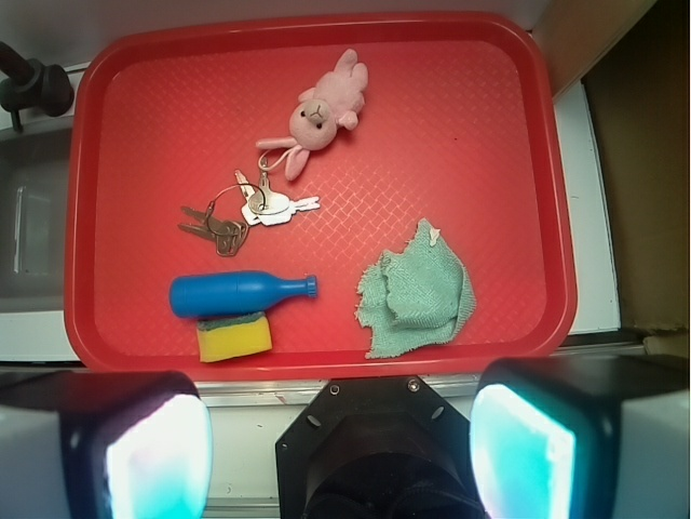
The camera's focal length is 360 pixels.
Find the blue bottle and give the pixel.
(240, 293)
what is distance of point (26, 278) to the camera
About 12.2 inches from the camera.
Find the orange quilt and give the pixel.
The camera can't see the orange quilt from here.
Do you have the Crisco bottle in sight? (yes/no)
no
